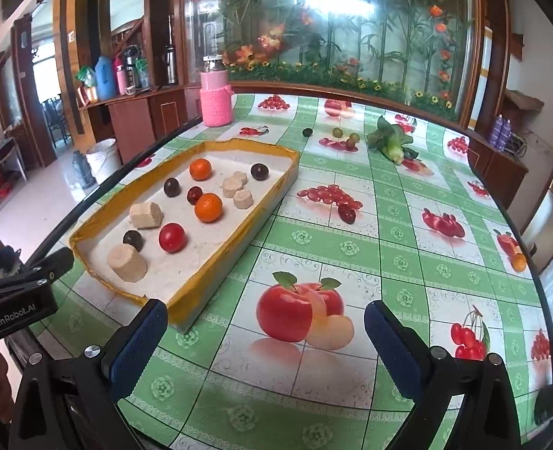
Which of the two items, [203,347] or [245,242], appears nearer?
[203,347]

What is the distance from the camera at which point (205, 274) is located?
0.565 feet

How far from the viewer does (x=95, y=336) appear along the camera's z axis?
0.160 meters

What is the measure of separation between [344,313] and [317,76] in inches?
53.54

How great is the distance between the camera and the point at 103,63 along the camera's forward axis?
1057 millimetres

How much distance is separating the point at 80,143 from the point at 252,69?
5.883ft

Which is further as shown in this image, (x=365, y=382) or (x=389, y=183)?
(x=389, y=183)

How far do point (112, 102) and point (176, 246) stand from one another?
5.532 feet

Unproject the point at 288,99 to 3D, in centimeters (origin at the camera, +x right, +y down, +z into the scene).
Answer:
(3.8, -36.8, 62.8)

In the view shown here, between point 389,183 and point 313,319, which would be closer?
point 313,319

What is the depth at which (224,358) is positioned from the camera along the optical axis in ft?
0.550

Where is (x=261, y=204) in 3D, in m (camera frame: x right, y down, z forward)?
(-0.015, -0.021, 0.239)

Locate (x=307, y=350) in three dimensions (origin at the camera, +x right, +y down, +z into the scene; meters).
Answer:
(0.027, 0.104, 0.177)

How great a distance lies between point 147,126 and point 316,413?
168.8cm

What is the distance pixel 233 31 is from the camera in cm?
106.1

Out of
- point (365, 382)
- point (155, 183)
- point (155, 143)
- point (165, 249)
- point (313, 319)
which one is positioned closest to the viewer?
point (365, 382)

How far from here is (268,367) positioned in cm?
16.4

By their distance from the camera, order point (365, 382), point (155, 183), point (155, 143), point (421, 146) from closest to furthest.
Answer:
point (365, 382), point (155, 183), point (155, 143), point (421, 146)

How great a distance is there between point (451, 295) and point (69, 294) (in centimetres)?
44.8

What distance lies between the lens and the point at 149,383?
141mm

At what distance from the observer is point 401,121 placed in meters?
0.560

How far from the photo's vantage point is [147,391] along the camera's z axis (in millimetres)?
135

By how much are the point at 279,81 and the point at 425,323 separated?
1.390 m
